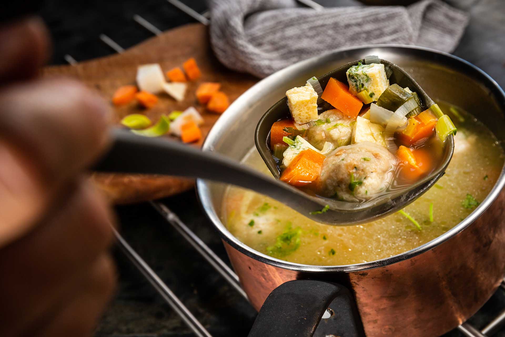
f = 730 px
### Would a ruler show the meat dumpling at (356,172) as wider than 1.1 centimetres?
yes

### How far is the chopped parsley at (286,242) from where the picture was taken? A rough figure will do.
38 centimetres

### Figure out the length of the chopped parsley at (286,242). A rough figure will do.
2 centimetres

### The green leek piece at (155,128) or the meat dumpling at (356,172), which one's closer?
the meat dumpling

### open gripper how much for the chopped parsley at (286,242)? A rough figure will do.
1 centimetre

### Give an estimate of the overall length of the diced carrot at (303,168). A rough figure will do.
2 centimetres

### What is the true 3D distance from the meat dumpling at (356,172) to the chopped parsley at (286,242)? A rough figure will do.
7 centimetres

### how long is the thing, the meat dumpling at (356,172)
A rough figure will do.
4 centimetres

